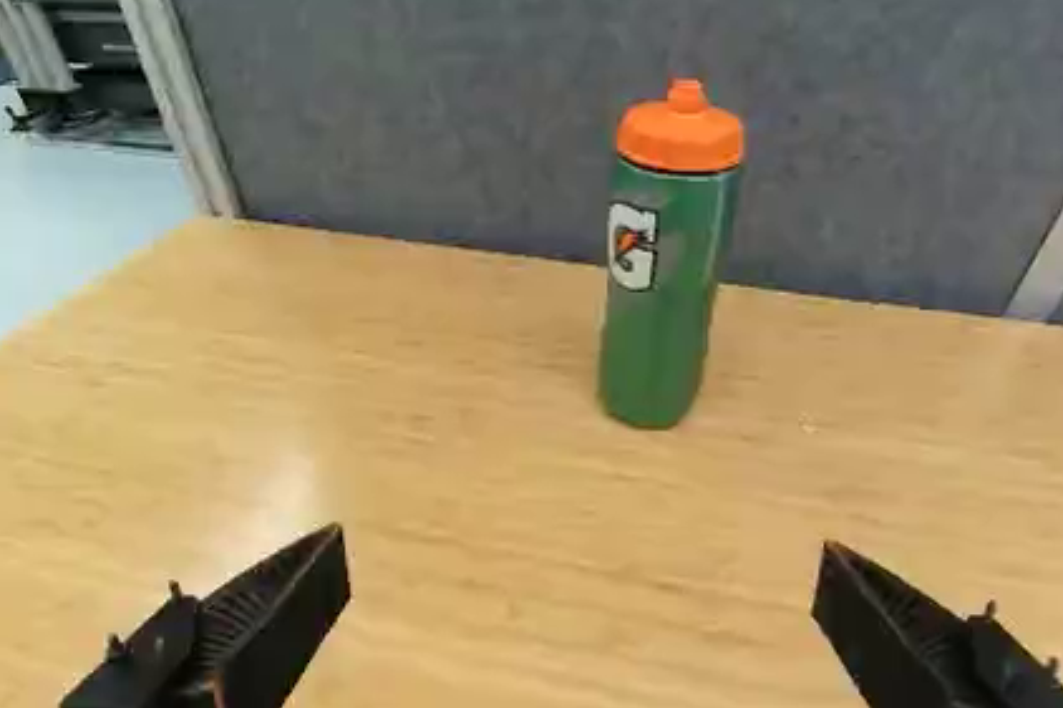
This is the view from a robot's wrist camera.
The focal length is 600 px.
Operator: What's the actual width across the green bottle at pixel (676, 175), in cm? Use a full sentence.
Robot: A grasp on the green bottle at pixel (676, 175) requires a jaw opening of about 6.8 cm.
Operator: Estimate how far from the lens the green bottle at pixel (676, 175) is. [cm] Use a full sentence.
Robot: The distance from the camera to the green bottle at pixel (676, 175) is 31.3 cm.
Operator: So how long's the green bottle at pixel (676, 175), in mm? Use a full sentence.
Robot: Physically, the green bottle at pixel (676, 175) is about 217 mm in length.
